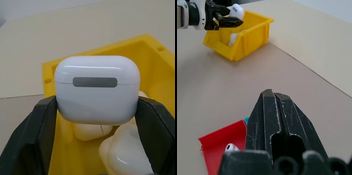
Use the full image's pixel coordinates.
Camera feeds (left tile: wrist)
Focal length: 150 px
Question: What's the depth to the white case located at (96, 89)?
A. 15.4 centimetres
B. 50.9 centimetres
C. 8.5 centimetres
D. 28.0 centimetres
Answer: C.

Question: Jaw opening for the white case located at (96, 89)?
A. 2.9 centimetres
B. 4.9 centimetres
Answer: B.

